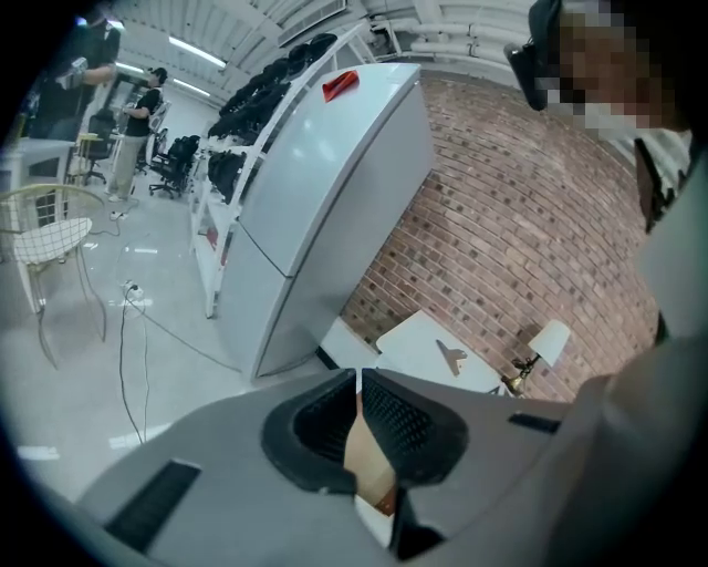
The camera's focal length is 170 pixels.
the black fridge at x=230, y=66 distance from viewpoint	not visible
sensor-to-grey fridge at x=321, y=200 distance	43.5 centimetres
